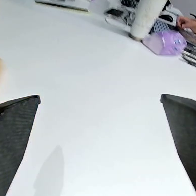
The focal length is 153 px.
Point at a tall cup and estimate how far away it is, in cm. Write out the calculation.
Location: (149, 7)
Endpoints: (137, 5), (158, 15)
Span in the image = sqrt((158 - 137)^2 + (15 - 5)^2) = 23 px
Physical span ≈ 7.8 cm
Distance = focal length * physical span / span in the image = 153 * 7.8 / 23 = 51.9 cm
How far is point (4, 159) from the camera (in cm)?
6.4
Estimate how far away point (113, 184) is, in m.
0.181
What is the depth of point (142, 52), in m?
0.495
